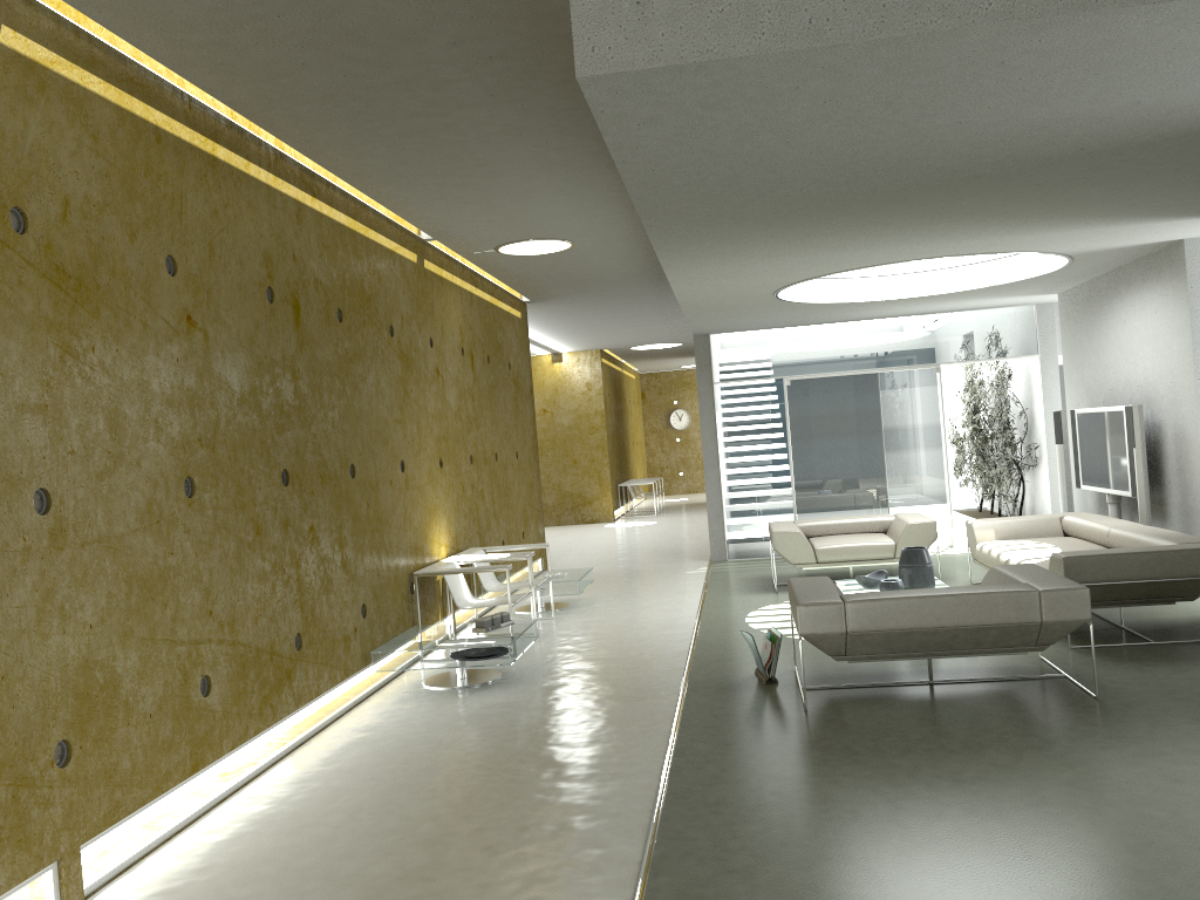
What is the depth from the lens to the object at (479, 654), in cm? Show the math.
Opposite edges: (450, 656), (508, 650)
True size parallel to the image plane ≈ 38.0 cm
Size in the image = √((508 - 450)² + (656 - 650)²) = 58 px
Focal length ≈ 1040 px
Distance from the camera = focal length × true size / size in the image = 1040 × 38.0 / 58 = 681.4 cm
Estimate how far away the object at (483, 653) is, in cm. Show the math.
Opposite edges: (458, 653), (503, 649)
True size parallel to the image plane ≈ 29.4 cm
Size in the image = √((503 - 458)² + (653 - 649)²) = 45 px
Distance from the camera = focal length × true size / size in the image = 1040 × 29.4 / 45 = 679.5 cm
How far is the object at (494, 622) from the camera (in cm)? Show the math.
Opposite edges: (474, 625), (510, 618)
True size parallel to the image plane ≈ 24.9 cm
Size in the image = √((510 - 474)² + (625 - 618)²) = 37 px
Distance from the camera = focal length × true size / size in the image = 1040 × 24.9 / 37 = 699.9 cm
